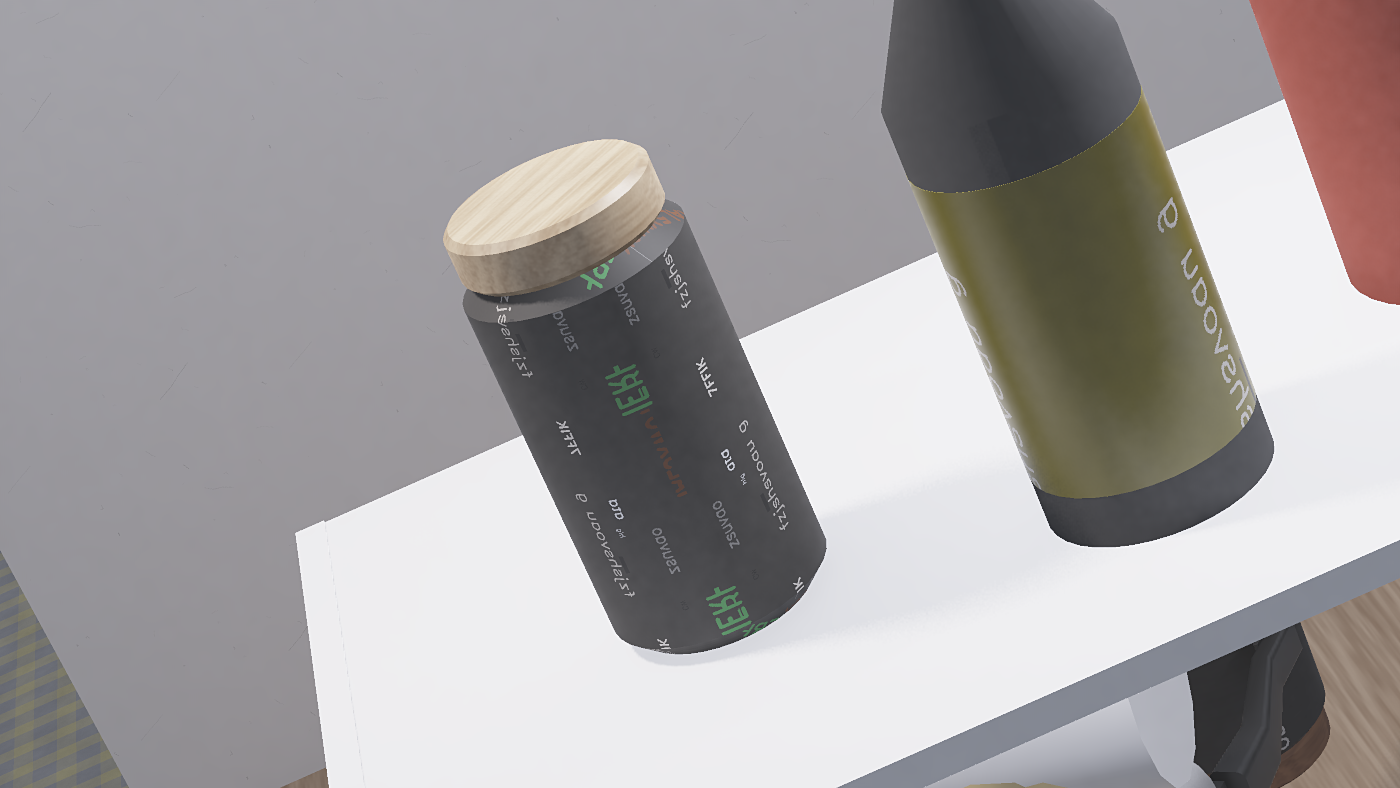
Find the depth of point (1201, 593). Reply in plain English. The camera is 89.4 centimetres from point (1201, 593).
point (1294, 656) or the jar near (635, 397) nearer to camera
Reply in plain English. The closer one is the jar near (635, 397).
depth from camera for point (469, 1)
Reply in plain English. 214.7 centimetres.
